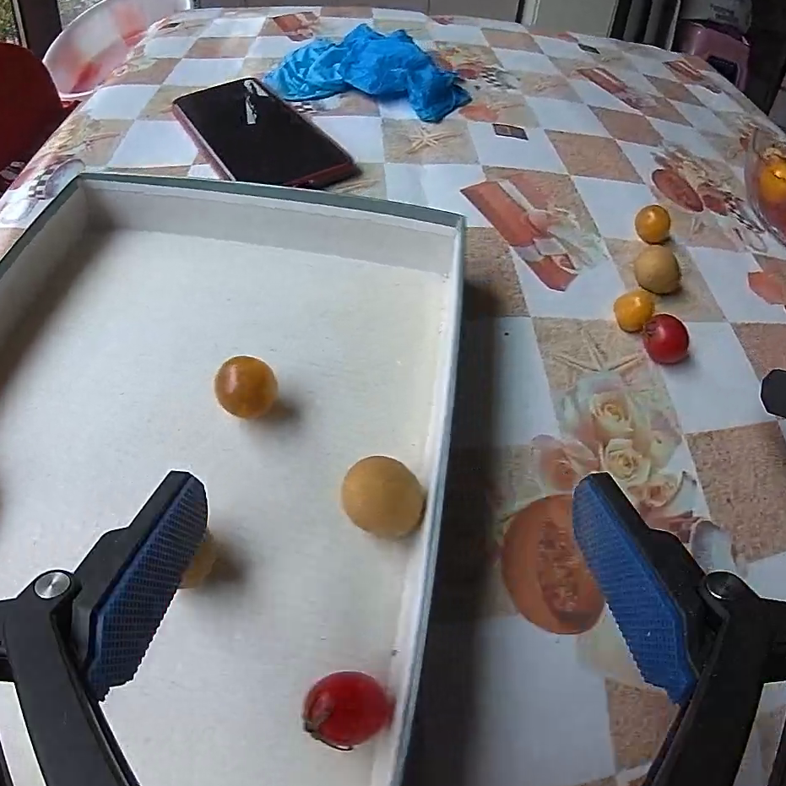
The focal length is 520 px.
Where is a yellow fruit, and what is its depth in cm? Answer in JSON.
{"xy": [246, 386], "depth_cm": 17.7}
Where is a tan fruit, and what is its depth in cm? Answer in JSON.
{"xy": [382, 495], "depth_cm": 15.4}
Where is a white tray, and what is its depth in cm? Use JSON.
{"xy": [266, 198], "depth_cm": 23.6}
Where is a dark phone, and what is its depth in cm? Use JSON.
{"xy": [266, 143], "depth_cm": 31.0}
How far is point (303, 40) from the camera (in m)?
0.47
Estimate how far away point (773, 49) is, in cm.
156.6
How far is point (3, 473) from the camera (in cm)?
16.1
